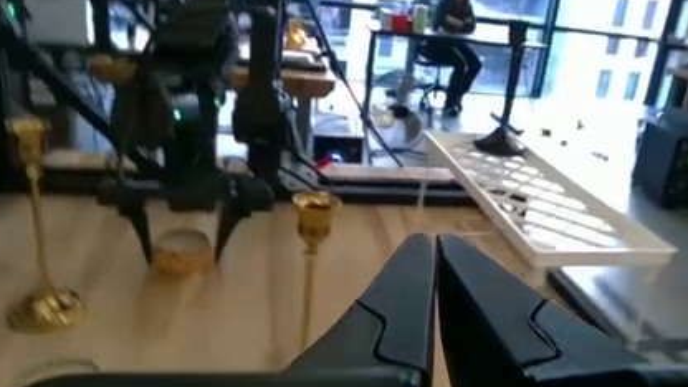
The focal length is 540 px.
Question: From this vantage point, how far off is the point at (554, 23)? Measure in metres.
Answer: 4.480 m.

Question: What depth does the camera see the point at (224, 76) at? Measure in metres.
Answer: 0.582 m.

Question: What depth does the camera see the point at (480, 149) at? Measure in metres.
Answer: 0.696 m.

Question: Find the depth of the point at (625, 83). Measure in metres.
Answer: 4.590 m.

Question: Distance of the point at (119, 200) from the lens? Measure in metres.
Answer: 0.579 m.

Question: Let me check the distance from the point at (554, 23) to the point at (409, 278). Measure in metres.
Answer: 4.994 m.

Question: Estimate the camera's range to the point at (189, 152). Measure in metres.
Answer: 0.589 m.

